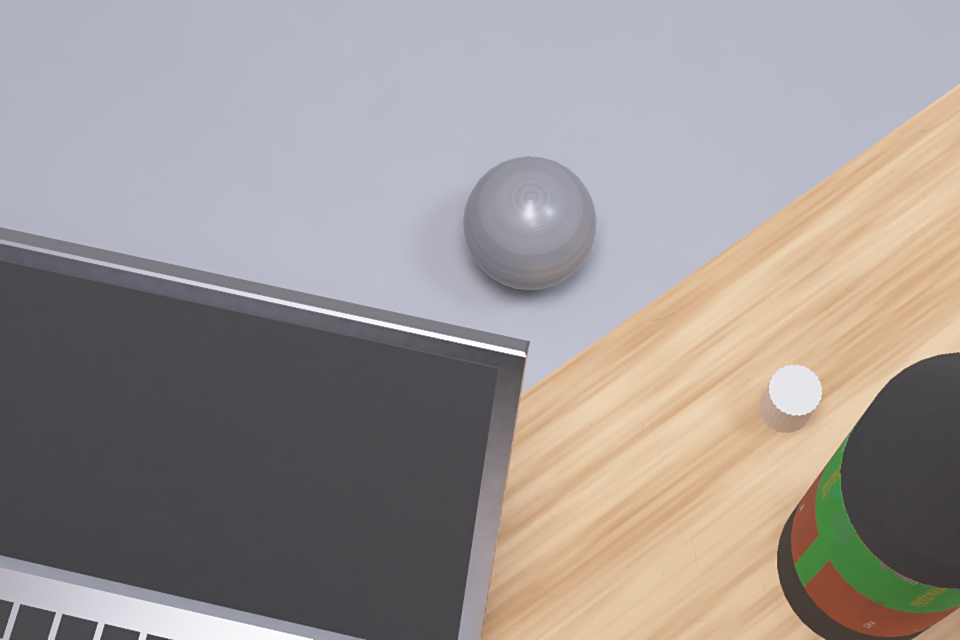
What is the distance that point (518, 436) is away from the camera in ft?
2.605

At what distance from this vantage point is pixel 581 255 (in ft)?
2.568

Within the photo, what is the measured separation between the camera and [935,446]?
56.2 centimetres

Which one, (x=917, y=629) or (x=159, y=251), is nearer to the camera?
(x=917, y=629)

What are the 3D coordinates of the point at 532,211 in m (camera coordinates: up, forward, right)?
(0.047, 0.766, 0.023)

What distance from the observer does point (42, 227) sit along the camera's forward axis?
2.721 ft

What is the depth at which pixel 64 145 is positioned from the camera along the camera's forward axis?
84.3 cm

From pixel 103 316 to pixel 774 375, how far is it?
29.8cm

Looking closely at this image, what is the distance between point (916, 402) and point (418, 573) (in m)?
0.224

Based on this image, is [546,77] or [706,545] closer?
[706,545]

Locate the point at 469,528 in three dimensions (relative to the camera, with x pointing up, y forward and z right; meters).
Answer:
(-0.081, 0.680, -0.004)

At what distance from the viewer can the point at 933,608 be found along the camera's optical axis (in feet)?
2.159

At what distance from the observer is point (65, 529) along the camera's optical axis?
2.409ft

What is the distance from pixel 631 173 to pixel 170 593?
0.289m

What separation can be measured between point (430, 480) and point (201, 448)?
9.1 centimetres

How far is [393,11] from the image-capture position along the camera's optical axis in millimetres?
865

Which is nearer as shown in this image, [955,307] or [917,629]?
[917,629]
